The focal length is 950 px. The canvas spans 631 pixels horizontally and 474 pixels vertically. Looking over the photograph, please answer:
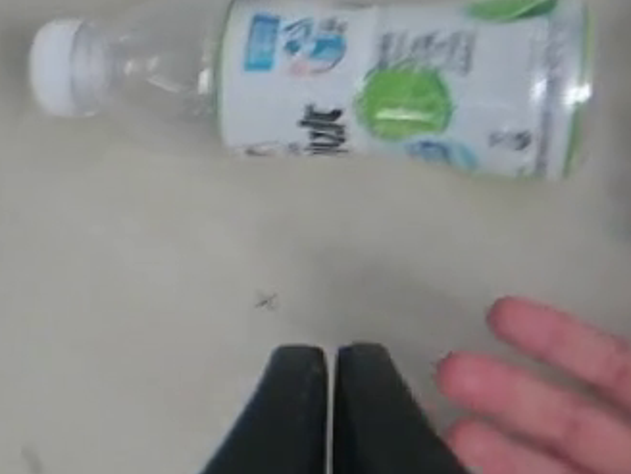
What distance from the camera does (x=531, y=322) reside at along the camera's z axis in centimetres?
30.2

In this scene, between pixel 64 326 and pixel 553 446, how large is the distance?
0.688ft

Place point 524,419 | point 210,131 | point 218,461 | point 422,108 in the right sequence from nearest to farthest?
point 218,461 < point 524,419 < point 422,108 < point 210,131

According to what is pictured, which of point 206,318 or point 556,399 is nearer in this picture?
point 556,399

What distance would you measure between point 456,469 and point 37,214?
365mm

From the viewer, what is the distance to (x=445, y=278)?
15.27 inches

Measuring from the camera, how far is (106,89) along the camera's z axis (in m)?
0.402

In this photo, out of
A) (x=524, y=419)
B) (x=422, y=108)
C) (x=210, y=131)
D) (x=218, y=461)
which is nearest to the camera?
(x=218, y=461)

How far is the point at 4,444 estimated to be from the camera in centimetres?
39.0

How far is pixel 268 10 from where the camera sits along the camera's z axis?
0.368 metres

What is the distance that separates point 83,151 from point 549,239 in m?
0.210

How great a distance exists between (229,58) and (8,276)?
0.141 m

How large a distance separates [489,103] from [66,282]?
19.5 cm

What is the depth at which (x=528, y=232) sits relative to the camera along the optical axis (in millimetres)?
390

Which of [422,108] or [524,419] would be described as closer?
[524,419]

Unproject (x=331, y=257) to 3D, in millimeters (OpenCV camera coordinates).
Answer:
(7, 8, 398)

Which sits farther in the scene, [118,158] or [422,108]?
[118,158]

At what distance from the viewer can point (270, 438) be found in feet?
0.308

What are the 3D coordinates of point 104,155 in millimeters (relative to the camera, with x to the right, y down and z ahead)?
(-96, -37, 431)

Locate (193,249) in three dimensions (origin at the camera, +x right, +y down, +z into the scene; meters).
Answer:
(-0.052, 0.005, 0.408)

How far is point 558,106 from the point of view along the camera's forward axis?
342 millimetres

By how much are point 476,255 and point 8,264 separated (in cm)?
20.1

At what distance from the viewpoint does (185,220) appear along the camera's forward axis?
1.357ft
